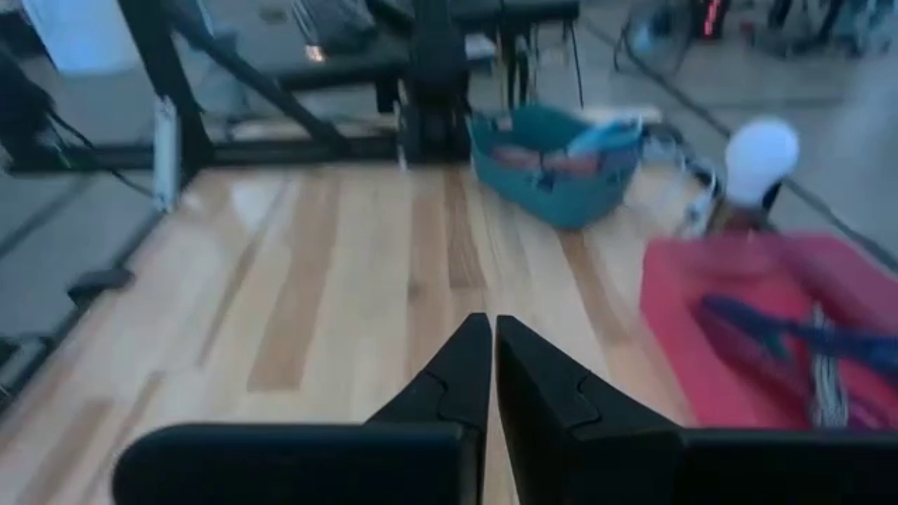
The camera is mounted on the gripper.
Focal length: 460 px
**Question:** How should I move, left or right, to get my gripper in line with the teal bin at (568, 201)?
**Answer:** Hmm, right.

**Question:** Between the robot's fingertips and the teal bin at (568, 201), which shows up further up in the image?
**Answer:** In the image, the teal bin at (568, 201) appears further up.

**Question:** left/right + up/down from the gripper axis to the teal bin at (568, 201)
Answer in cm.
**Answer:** Move 12.3 centimetres right and 6.9 centimetres down.

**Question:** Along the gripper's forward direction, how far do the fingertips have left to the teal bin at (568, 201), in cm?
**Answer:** Looks like 41.1 centimetres.

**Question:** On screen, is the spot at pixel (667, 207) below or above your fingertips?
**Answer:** The spot at pixel (667, 207) appears above the fingertips in the photo.

